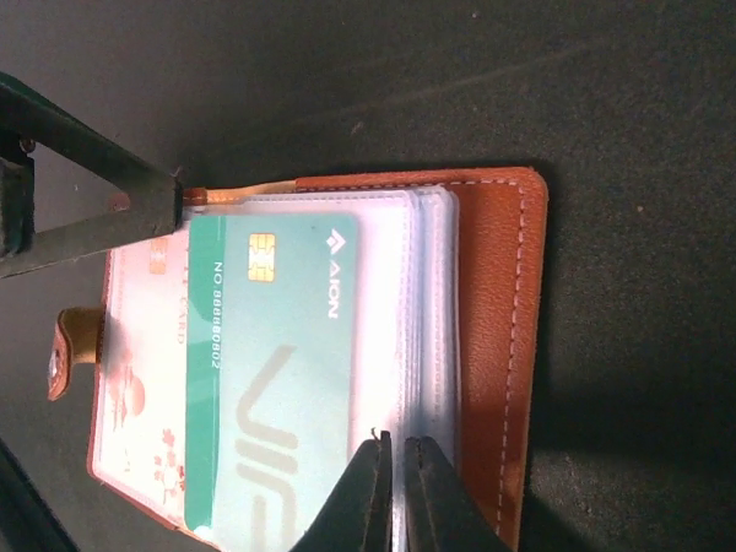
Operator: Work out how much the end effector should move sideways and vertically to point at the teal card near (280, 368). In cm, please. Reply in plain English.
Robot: About 2.7 centimeters to the left and 0.8 centimeters up.
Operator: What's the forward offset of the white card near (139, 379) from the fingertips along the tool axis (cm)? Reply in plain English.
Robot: 5.1 centimeters forward.
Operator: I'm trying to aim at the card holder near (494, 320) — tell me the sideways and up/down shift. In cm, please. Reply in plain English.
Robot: 1.8 centimeters to the right and 2.8 centimeters up, roughly.
